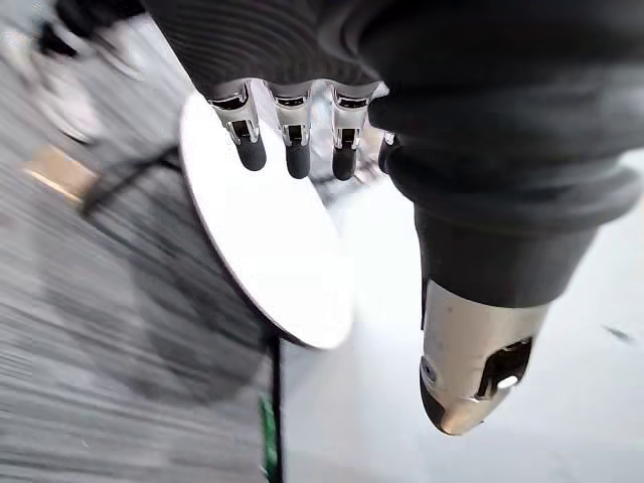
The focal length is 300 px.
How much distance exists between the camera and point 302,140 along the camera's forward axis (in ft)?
0.57

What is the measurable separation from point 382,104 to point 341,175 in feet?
0.47

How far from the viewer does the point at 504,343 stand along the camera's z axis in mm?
69

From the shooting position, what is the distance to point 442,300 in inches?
2.83

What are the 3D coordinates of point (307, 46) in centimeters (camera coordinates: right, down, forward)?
(-0.6, -5.0, 7.5)

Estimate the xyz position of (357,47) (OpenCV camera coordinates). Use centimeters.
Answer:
(0.5, -4.0, 6.0)

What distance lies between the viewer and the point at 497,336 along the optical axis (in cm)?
6.8

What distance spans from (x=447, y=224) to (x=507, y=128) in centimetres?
2.0

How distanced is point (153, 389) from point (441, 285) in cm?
82.8

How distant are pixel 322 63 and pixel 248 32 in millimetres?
20

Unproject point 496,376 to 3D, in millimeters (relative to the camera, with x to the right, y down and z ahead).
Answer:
(41, 31, 75)

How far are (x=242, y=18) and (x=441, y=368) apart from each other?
0.319ft

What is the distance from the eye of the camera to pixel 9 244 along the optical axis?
588 millimetres

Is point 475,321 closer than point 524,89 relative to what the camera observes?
No

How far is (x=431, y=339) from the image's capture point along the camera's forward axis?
8.1cm

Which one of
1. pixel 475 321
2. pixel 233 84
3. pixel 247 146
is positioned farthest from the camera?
pixel 247 146

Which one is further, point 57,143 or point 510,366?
point 57,143

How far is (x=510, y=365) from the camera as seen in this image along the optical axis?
0.239 ft

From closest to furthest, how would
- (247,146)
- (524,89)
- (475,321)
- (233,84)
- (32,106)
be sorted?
(524,89) → (475,321) → (233,84) → (247,146) → (32,106)

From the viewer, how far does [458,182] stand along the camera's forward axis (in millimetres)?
58

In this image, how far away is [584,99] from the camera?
45 millimetres

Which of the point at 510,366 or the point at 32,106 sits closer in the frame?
the point at 510,366

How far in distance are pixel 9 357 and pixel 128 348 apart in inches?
7.73
